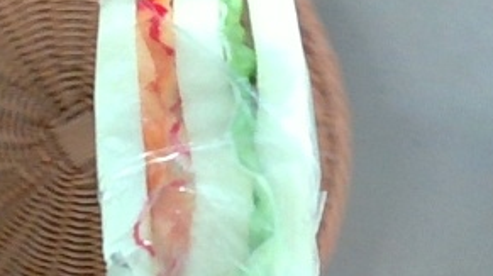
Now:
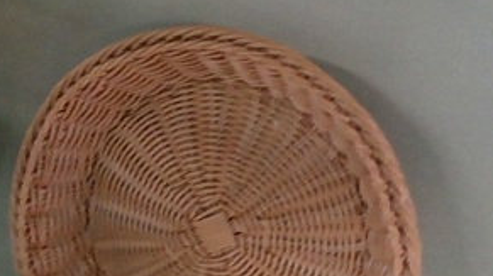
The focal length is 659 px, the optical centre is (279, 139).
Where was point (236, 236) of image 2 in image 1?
hidden
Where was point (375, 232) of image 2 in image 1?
hidden
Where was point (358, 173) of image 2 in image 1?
hidden
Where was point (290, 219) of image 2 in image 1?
hidden
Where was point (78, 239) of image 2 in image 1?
out of view
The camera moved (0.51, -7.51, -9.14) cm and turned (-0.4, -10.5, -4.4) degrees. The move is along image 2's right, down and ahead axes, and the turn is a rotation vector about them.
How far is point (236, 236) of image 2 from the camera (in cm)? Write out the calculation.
In image 1: hidden, so can't triangulate
Estimated depth ~ 46.9 cm
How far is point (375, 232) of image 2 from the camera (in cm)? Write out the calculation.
In image 1: hidden, so can't triangulate
Estimated depth ~ 42.7 cm
